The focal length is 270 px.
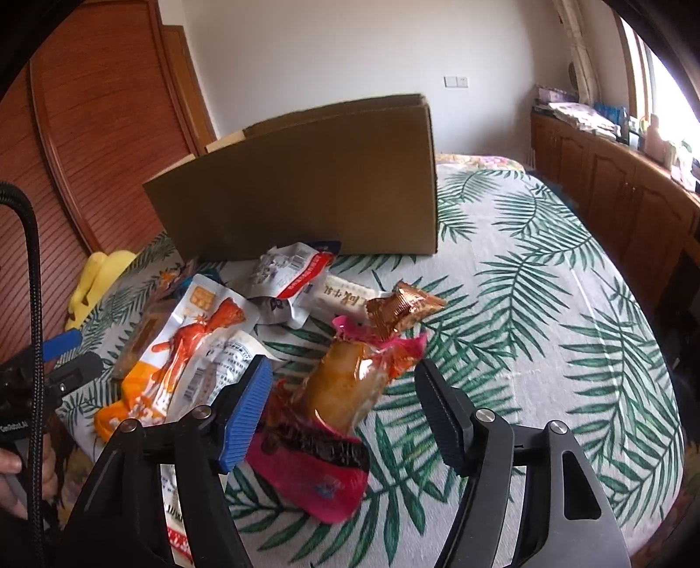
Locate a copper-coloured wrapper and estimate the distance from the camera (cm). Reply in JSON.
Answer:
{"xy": [403, 306], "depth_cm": 14.6}

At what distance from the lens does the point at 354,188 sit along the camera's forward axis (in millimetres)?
187

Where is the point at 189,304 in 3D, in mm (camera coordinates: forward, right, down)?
(191, -123, 12)

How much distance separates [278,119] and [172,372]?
0.388 metres

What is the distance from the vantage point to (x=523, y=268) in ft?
0.590

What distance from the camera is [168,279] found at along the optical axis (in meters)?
0.246

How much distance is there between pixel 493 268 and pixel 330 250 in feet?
0.435

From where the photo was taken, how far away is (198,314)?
0.625 feet

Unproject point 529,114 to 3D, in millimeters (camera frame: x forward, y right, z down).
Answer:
(1305, 1380, -1289)

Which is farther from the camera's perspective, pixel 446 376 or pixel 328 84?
pixel 328 84

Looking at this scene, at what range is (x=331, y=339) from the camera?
172 mm

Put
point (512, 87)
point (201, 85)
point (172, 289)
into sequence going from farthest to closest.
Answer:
point (201, 85), point (512, 87), point (172, 289)

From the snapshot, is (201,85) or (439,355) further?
(201,85)

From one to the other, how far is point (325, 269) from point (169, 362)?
0.445 ft

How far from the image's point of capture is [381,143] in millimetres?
157

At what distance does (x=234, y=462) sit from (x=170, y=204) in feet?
0.888

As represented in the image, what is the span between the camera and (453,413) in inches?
2.86

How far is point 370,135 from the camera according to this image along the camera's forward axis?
0.507 feet
